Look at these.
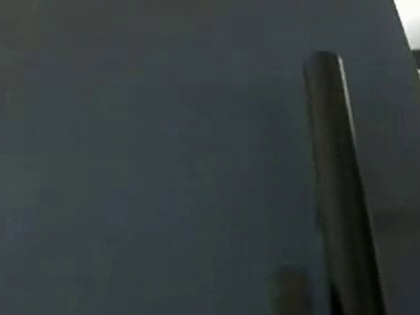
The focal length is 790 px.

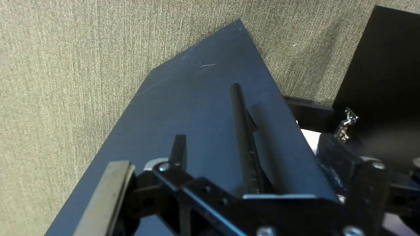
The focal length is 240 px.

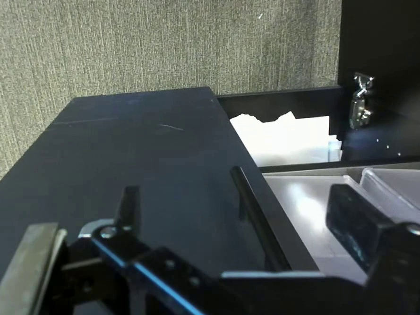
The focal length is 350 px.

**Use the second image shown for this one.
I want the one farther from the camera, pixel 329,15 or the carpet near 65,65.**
It would be the carpet near 65,65.

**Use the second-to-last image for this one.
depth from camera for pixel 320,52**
About 78.4 centimetres from the camera.

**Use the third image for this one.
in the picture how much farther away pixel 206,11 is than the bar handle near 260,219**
54.6 centimetres.

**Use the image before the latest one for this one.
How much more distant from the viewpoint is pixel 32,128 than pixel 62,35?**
Around 20.4 centimetres deeper.

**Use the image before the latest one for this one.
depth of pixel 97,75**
That's 86.9 centimetres.

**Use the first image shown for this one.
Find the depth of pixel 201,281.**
19.8 centimetres, roughly.

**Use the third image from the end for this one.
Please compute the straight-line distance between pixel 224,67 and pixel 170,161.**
I'd say 5.8 centimetres.

